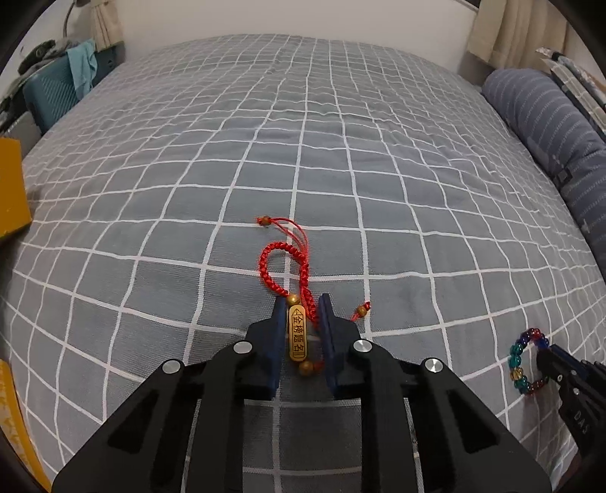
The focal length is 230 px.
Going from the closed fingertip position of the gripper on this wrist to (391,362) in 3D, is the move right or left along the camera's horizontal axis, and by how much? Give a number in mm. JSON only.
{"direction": "right", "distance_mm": 32}

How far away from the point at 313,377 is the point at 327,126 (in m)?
0.266

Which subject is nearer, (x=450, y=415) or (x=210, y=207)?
(x=450, y=415)

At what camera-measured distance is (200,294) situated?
121 millimetres

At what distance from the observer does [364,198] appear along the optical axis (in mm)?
182

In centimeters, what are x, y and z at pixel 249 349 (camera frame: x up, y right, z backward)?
(-3.6, -1.9, -7.8)

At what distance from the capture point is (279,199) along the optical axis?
6.74 inches

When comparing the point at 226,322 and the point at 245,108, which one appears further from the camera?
the point at 245,108

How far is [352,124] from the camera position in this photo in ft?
0.885

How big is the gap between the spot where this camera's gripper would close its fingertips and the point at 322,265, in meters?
0.030

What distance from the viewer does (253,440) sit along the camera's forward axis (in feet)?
0.262

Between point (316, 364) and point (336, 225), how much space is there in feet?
0.309

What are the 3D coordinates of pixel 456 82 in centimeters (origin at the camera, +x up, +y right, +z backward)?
(61.0, 56.7, -53.7)

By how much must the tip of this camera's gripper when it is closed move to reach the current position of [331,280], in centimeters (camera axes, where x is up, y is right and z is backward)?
(1.6, 1.7, -0.4)

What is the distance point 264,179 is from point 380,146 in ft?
0.494

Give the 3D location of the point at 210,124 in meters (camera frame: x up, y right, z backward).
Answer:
(0.156, -0.114, -0.247)

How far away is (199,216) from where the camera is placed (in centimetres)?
15.4

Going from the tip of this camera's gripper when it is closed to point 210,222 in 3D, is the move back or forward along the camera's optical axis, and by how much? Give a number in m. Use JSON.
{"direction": "forward", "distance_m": 0.021}

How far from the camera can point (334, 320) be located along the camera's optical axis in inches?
3.88

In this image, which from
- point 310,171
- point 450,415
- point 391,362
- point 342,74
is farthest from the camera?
point 342,74

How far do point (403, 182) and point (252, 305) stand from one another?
0.176m

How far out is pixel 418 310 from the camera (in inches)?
4.93

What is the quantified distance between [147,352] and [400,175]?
25.0 cm

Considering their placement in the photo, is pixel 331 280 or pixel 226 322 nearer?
pixel 226 322

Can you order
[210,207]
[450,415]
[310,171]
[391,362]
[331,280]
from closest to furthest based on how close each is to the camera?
[450,415] → [391,362] → [331,280] → [210,207] → [310,171]

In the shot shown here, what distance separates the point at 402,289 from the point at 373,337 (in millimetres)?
38

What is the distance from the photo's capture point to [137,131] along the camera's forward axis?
248 mm
